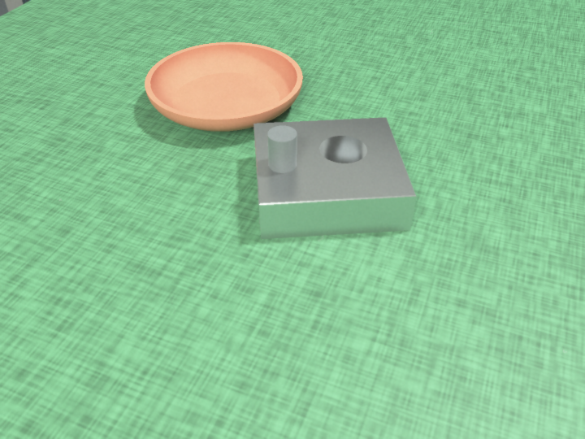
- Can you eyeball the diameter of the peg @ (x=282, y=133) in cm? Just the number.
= 1.5
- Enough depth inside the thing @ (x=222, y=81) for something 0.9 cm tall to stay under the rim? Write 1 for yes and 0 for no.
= 1
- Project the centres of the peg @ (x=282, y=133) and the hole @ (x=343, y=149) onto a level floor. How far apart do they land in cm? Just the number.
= 3.7
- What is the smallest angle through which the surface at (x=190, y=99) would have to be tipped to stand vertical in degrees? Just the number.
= 90
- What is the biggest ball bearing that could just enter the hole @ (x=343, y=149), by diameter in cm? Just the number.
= 2.7
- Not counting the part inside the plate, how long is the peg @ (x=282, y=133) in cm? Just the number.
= 2.0
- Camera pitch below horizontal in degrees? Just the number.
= 42
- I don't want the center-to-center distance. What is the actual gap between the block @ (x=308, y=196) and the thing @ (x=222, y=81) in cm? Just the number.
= 1.5
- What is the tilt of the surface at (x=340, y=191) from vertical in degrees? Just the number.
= 90
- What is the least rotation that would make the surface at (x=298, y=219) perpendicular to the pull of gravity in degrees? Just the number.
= 90
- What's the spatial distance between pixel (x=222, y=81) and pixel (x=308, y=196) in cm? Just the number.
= 16.9
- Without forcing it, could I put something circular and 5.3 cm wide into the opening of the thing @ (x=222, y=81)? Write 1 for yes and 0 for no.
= 1
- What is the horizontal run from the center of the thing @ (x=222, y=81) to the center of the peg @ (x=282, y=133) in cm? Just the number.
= 11.4
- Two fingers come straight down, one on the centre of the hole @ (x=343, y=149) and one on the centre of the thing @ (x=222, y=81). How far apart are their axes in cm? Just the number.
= 11.9
